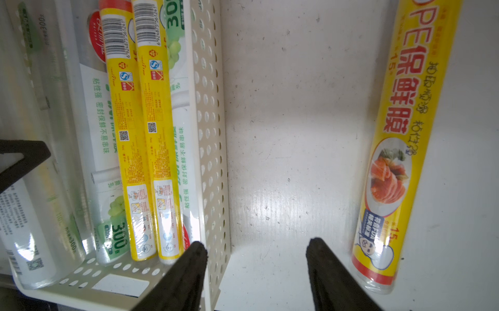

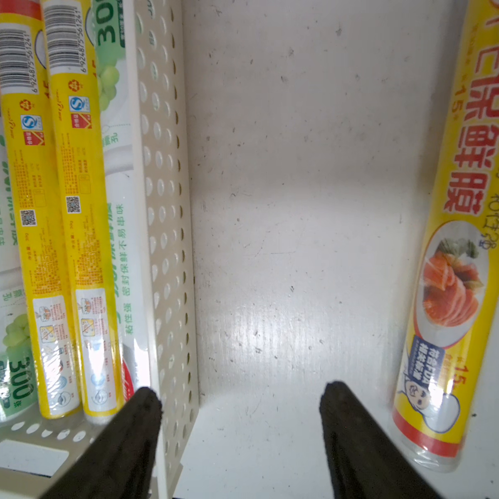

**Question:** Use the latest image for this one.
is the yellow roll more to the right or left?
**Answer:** right

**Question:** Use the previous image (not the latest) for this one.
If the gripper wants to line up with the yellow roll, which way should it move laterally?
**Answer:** right

